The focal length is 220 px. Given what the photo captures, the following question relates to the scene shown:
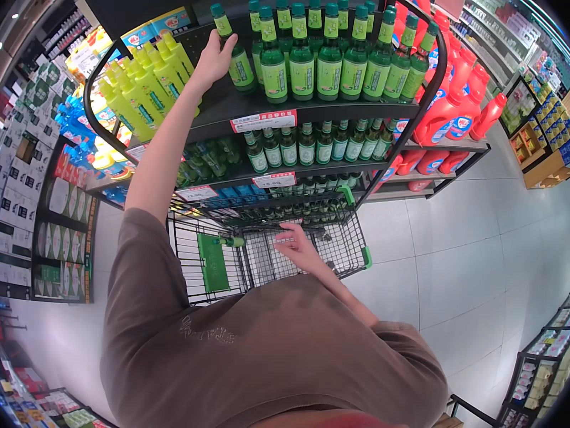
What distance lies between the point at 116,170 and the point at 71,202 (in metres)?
1.313

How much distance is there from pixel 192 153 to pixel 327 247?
31.08 inches

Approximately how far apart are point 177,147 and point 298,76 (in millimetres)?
269

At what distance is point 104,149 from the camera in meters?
0.658

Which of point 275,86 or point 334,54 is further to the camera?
point 275,86

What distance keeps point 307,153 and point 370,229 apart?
113.7 cm

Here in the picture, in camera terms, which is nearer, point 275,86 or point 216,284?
point 275,86

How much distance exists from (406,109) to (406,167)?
2.070ft

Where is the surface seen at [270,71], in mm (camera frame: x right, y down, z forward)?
(-26, -274, 359)

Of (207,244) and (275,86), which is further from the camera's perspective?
(207,244)

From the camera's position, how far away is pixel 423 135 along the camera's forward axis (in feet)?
2.362

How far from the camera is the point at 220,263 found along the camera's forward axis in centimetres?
96.3

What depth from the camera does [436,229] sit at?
1456 mm

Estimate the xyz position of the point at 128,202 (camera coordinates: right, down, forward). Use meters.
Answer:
(-0.236, -0.018, 0.272)

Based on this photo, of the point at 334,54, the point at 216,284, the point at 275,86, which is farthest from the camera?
the point at 216,284

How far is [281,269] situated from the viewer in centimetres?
114.4

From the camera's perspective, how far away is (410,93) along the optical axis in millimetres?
398

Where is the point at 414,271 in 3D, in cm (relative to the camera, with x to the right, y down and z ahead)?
(94.4, 41.8, 135.5)

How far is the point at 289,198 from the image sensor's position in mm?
980

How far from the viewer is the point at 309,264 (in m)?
0.466

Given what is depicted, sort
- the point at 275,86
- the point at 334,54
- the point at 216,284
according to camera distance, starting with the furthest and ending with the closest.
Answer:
the point at 216,284 → the point at 275,86 → the point at 334,54

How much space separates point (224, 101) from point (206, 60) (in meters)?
0.173

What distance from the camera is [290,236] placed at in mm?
552
